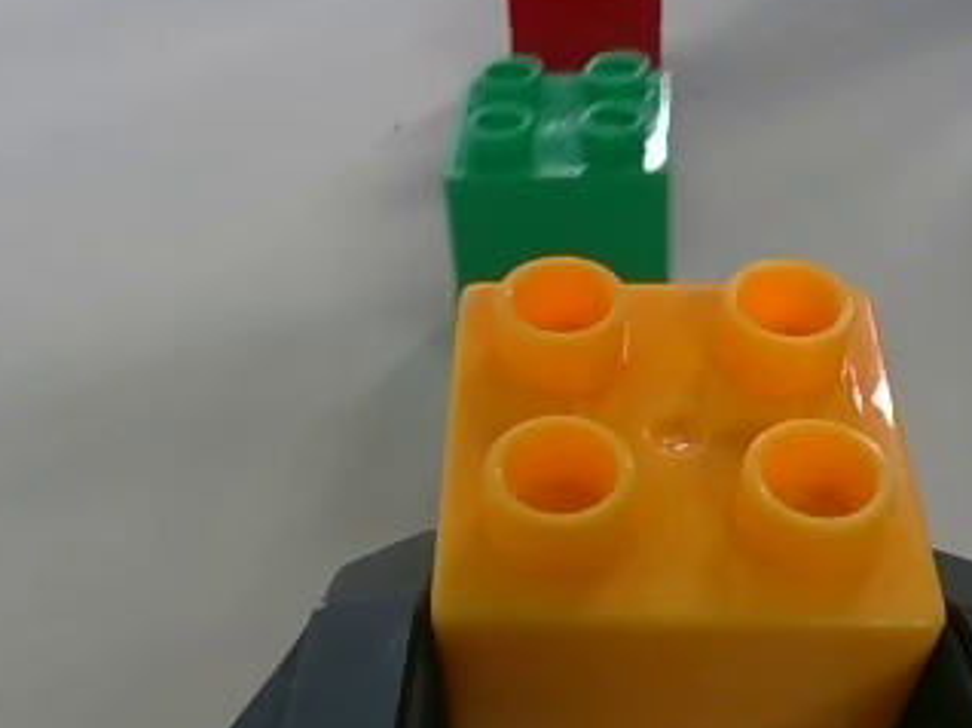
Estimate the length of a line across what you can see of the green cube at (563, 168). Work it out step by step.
Physical size ~ 3.4 cm
Endpoints: (446, 172), (666, 165)
Apparent size = sqrt((666 - 446)**2 + (172 - 165)**2) = 220 px
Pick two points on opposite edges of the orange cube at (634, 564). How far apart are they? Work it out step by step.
Physical size ~ 3.2 cm
Endpoints: (439, 561), (934, 570)
Apparent size = sqrt((934 - 439)**2 + (570 - 561)**2) = 495 px
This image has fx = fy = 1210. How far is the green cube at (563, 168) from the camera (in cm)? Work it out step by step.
Distance = focal length * physical size / apparent size = 1210 * 3.4 / 220 = 18.7 cm
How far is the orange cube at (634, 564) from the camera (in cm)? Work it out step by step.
Distance = focal length * physical size / apparent size = 1210 * 3.2 / 495 = 7.8 cm
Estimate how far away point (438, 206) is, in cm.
23.2
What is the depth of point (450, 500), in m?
0.082
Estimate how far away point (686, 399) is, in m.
0.088
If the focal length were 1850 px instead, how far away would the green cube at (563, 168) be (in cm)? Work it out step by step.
Distance = focal length * physical size / apparent size = 1850 * 3.4 / 220 = 28.6 cm
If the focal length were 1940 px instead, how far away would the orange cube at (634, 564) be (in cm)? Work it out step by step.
Distance = focal length * physical size / apparent size = 1940 * 3.2 / 495 = 12.5 cm
